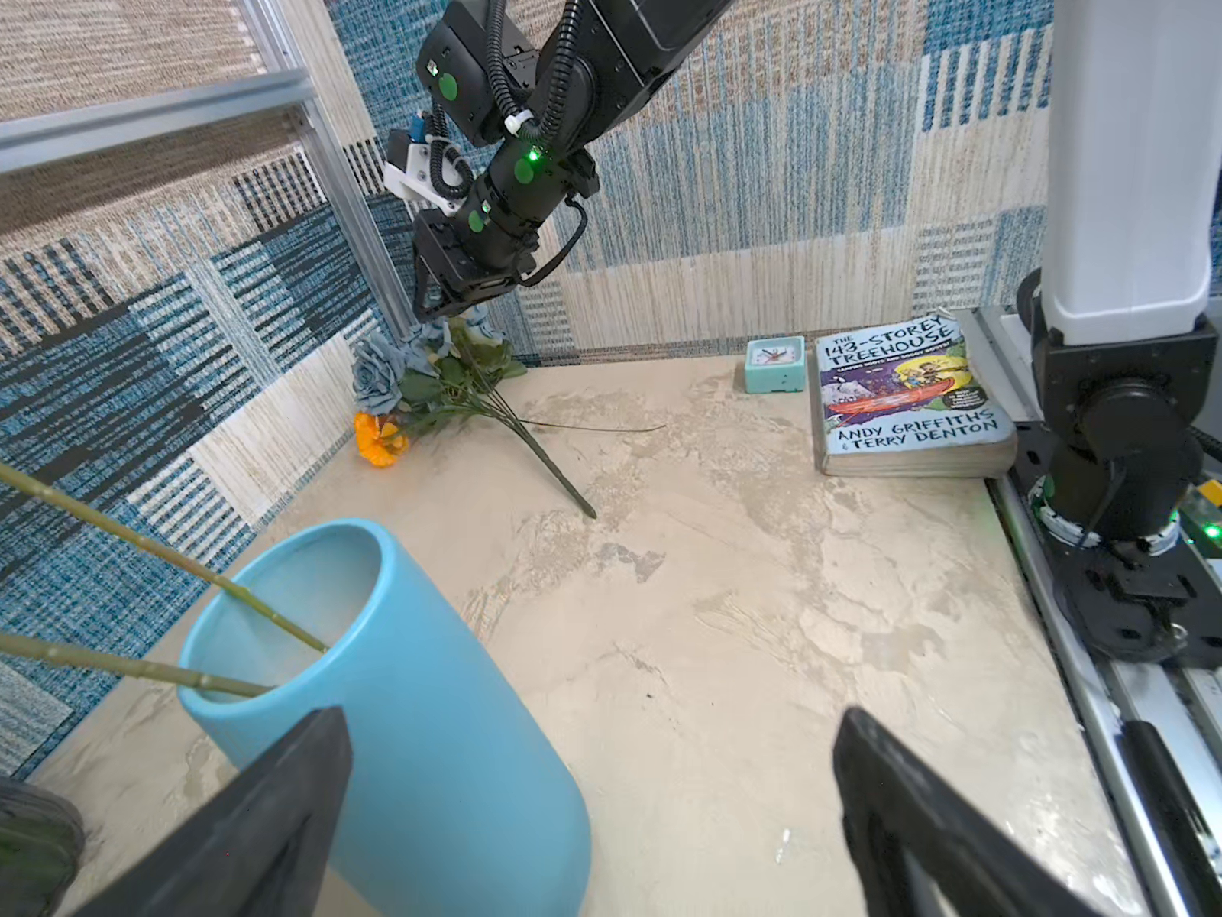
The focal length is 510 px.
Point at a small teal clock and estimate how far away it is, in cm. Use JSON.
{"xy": [774, 354], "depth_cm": 56.0}
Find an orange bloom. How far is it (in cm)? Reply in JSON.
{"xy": [382, 441], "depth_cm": 61.8}
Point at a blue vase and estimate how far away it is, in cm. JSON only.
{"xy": [463, 819], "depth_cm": 18.4}
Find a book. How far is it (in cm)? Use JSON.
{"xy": [912, 418], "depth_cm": 43.5}
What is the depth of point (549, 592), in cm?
42.3
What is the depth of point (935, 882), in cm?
7.1
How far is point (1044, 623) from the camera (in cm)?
31.3
